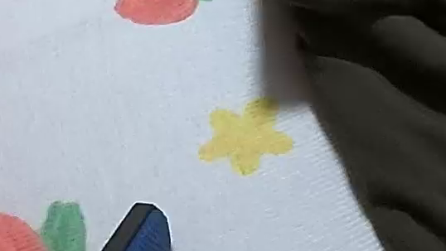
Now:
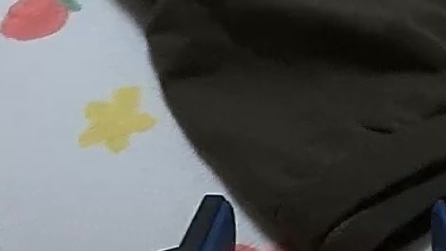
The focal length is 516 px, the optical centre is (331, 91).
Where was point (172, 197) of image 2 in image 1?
[307, 237]
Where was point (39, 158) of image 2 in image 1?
[147, 166]
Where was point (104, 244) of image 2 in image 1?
out of view
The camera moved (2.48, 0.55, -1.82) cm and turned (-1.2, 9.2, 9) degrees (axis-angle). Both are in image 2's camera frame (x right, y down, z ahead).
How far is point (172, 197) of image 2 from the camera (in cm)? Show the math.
In image 1: (307, 237)
Lens distortion: too large to triangulate
Estimated depth: about 13.8 cm
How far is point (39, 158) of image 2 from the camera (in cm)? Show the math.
In image 1: (147, 166)
Lens distortion: too large to triangulate
Estimated depth: about 14.1 cm
